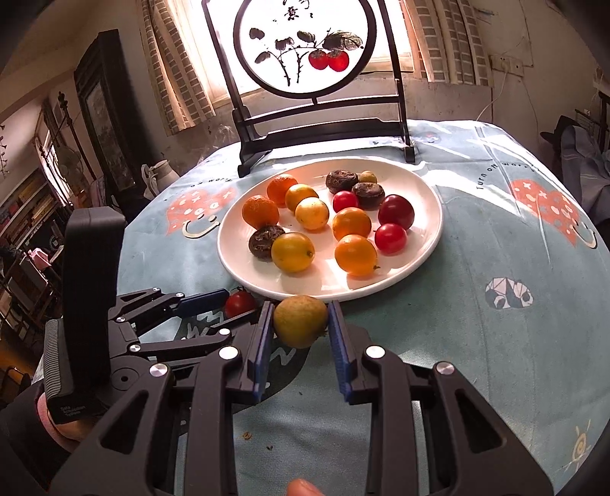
Q1. Can you tell me if the small yellow fruit at <312, 214> is narrow enough for a gripper that opens to 1.8 cm?
a. Yes b. No
A1. b.

Q2. Thinking about the yellow-green fruit at <299, 317>, would the red tomato at <390, 236> need to go farther away from the camera or closer to the camera to end up in the same spot?
a. farther b. closer
A2. b.

Q3. To reach where the white plate at <325, 281> sits, must the yellow-green fruit at <299, 317> move closer to the camera or farther from the camera?
a. closer b. farther
A3. b.

